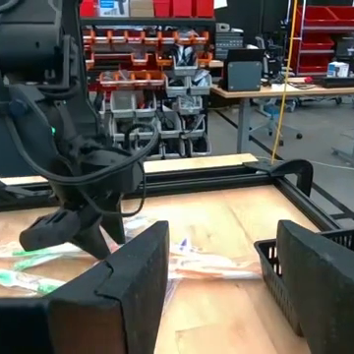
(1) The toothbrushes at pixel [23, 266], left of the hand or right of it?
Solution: Left
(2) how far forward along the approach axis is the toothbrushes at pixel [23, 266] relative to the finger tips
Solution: Approx. 257 mm
